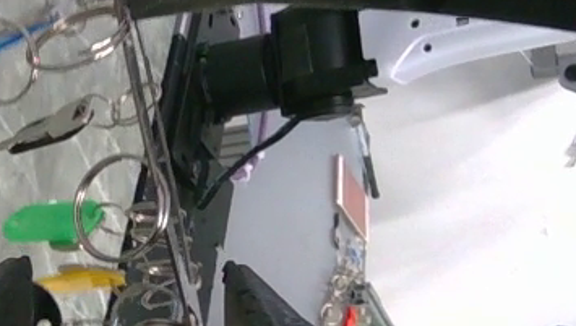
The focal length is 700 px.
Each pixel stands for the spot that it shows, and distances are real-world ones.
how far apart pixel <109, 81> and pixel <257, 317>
about 0.38 metres
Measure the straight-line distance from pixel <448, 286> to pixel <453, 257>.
about 0.15 metres
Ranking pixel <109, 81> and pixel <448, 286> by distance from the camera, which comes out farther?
pixel <448, 286>
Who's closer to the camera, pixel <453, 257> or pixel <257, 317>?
pixel <257, 317>
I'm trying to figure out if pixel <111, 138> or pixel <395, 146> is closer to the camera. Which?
pixel <111, 138>
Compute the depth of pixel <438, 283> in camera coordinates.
about 1.91 metres
